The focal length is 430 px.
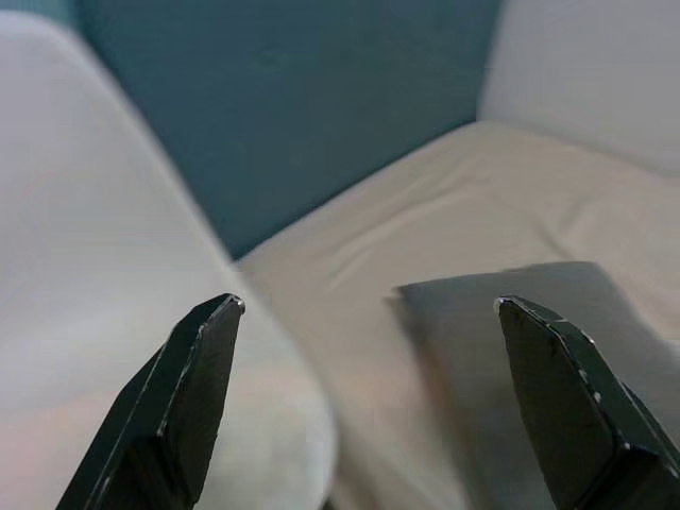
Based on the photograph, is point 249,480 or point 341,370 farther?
point 341,370

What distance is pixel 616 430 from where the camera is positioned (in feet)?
0.219

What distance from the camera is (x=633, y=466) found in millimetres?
65

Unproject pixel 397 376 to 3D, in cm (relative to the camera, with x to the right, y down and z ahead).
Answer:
(6.7, 15.1, 53.4)

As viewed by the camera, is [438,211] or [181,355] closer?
[181,355]

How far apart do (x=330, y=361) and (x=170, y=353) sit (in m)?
0.489

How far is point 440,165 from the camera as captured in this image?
89.1 centimetres

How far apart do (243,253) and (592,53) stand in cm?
78.1

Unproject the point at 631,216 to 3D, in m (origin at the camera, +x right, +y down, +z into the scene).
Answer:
(0.528, -0.071, 0.787)

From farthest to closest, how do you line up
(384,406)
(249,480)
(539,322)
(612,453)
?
(384,406) → (249,480) → (539,322) → (612,453)

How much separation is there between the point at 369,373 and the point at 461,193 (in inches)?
17.26

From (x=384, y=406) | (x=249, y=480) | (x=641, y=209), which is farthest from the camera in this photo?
(x=641, y=209)

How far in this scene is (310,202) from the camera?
2.640 ft

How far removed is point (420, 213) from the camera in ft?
2.618

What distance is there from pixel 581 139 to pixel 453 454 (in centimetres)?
77.7

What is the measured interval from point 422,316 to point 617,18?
72.0cm

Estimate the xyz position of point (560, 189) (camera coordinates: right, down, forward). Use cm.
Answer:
(42.0, -12.6, 83.2)

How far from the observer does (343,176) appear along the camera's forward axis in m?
0.830

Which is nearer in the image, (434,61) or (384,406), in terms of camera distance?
(384,406)

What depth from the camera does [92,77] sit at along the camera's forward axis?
1.446 ft

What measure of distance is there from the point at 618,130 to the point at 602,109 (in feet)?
0.174

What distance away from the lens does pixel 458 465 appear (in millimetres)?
456

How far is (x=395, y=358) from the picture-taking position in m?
0.553
